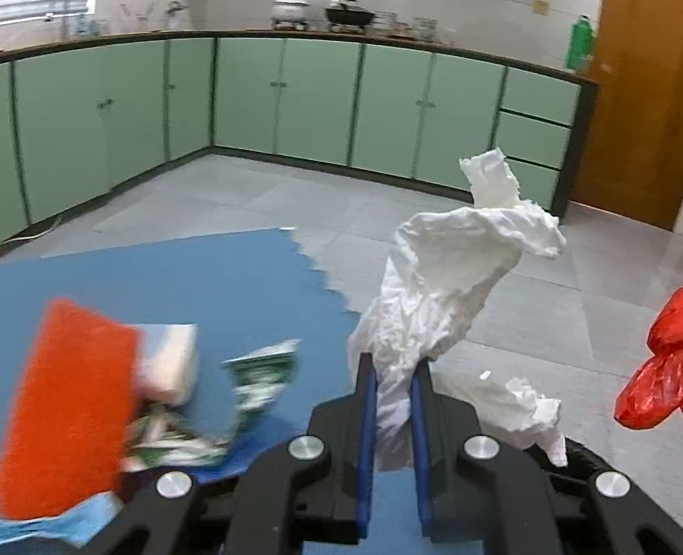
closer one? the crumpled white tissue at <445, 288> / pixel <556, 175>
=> The crumpled white tissue at <445, 288>.
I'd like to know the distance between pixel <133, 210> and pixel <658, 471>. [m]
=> 2.19 m.
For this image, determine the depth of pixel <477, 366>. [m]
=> 1.09 m.
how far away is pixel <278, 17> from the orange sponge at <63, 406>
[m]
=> 2.64 m.
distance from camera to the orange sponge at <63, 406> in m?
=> 0.18 m.
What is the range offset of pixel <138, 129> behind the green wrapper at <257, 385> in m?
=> 1.71 m.
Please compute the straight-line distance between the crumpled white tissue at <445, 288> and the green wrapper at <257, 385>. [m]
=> 0.12 m.
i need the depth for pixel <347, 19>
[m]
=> 2.11 m.
